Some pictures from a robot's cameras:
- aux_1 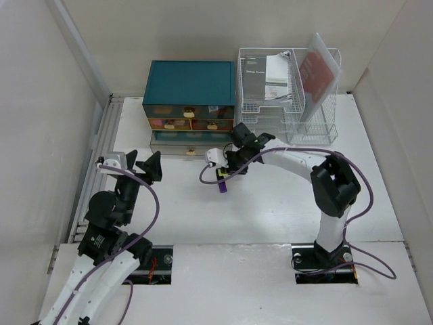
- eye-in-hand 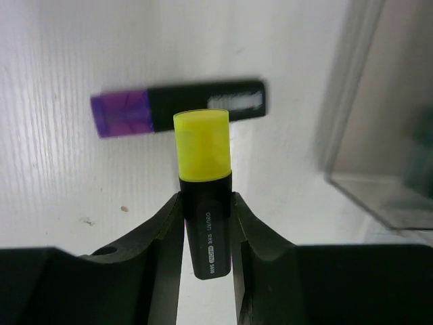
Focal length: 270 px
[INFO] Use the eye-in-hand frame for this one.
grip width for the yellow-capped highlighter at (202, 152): 0.025 m.
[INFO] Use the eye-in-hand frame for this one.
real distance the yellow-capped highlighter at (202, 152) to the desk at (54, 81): 0.104 m.
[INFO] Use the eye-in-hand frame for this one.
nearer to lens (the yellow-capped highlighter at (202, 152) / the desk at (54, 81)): The yellow-capped highlighter.
